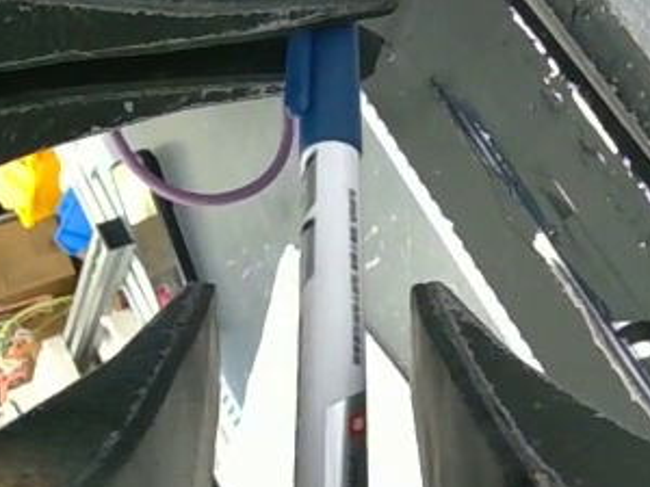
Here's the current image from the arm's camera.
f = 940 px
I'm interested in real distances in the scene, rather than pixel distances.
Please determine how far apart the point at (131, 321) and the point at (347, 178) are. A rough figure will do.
79 cm.

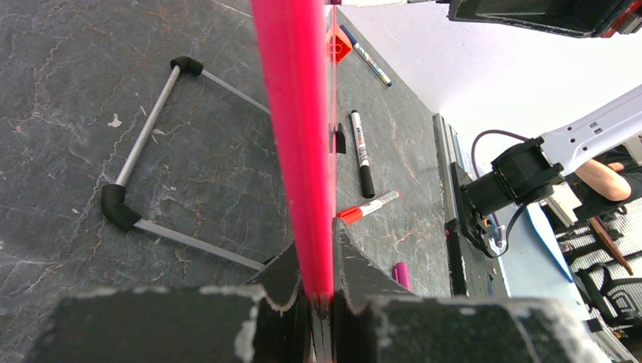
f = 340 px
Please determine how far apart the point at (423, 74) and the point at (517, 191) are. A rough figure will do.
37 cm.

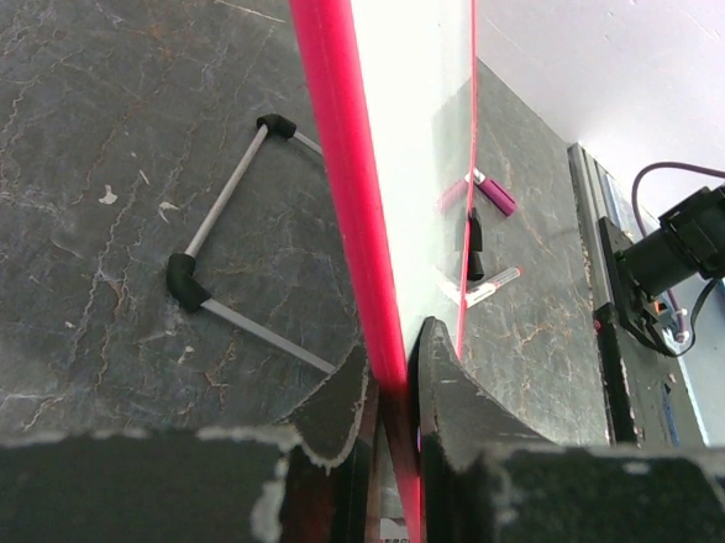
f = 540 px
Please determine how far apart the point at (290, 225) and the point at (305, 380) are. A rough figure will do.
9 cm.

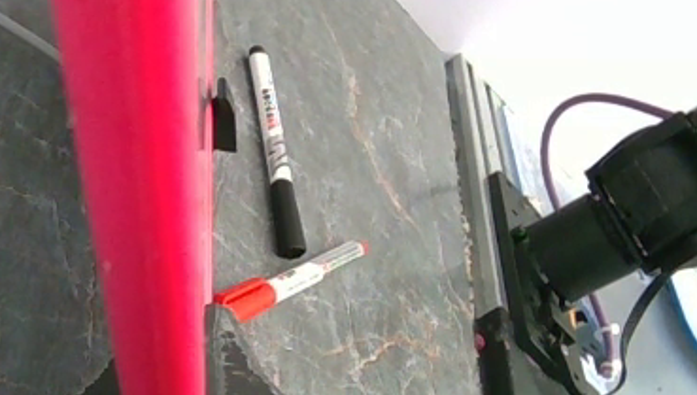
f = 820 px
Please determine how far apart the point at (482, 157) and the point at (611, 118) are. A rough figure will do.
27 cm.

